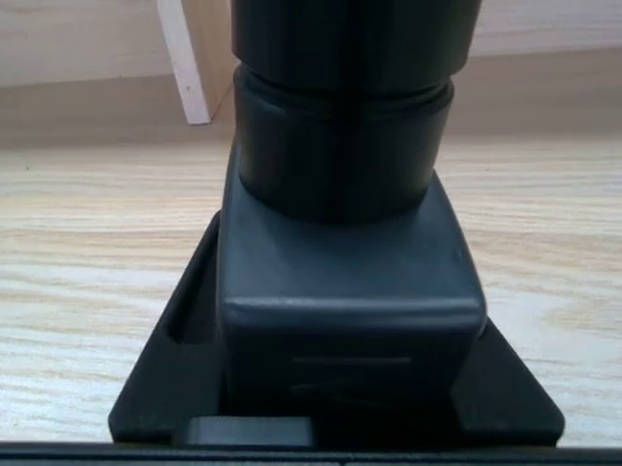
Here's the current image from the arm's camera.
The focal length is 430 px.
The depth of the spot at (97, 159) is 295 millimeters.
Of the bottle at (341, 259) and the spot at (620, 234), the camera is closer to the bottle at (341, 259).
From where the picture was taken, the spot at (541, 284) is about 184 millimeters away.
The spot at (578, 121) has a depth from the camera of 272 millimeters.
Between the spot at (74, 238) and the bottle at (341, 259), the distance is 217 millimeters.
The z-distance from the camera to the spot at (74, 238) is 232 millimeters.
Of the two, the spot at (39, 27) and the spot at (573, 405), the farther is the spot at (39, 27).
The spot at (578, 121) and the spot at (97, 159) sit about 318 millimeters from each other.
